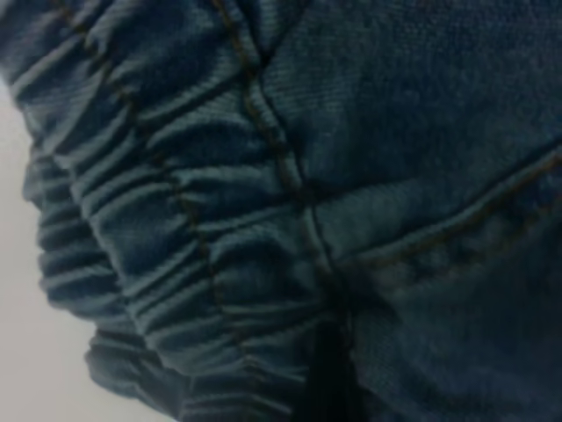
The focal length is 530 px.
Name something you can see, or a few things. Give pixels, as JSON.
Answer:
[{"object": "waistband", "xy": [159, 202]}]

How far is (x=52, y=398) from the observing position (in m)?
0.207

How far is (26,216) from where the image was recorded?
17.4 cm
